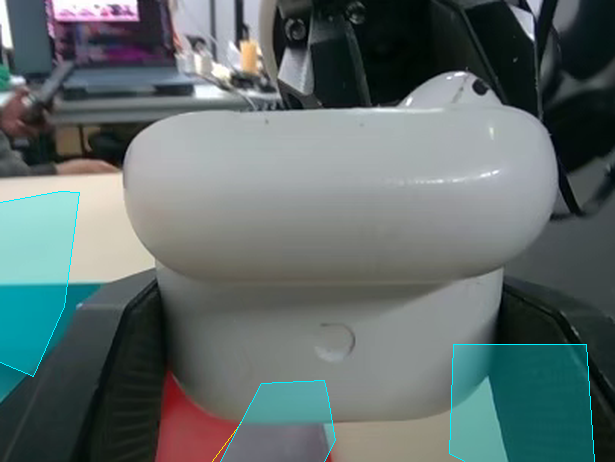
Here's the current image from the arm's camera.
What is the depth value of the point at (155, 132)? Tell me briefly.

About 7.7cm.

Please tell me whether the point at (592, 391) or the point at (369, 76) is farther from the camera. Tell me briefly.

The point at (369, 76) is more distant.

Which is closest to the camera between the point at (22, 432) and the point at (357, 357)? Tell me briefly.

The point at (22, 432) is nearer the lens.

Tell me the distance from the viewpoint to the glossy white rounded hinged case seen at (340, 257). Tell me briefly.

7.4cm from the camera.

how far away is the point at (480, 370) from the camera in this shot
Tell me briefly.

That's 9.2cm.

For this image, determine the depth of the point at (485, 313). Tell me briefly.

Maybe 8.8cm.

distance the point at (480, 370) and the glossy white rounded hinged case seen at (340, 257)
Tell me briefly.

That's roughly 3.3cm.

